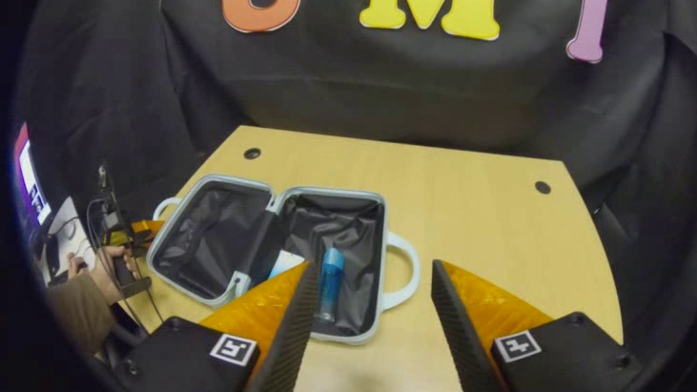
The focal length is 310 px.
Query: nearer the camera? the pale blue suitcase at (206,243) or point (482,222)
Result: pale blue suitcase at (206,243)
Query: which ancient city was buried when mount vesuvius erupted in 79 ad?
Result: pompeii was buried by that eruption, along with nearby herculaneum.
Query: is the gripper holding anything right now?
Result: no, its jaws are open with nothing gripped between them.
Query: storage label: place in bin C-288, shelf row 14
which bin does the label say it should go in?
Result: it should go in bin C-288.
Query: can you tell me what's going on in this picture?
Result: an open gripper is over a light wood table with an open case that has a blue bottle-like item in it, in front of a black cloth backdrop with colorful letters.
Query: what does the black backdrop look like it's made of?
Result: it looks like it's made of fabric.
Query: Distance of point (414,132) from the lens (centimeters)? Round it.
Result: 85
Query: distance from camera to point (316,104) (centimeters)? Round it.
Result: 87
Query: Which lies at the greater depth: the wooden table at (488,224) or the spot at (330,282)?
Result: wooden table
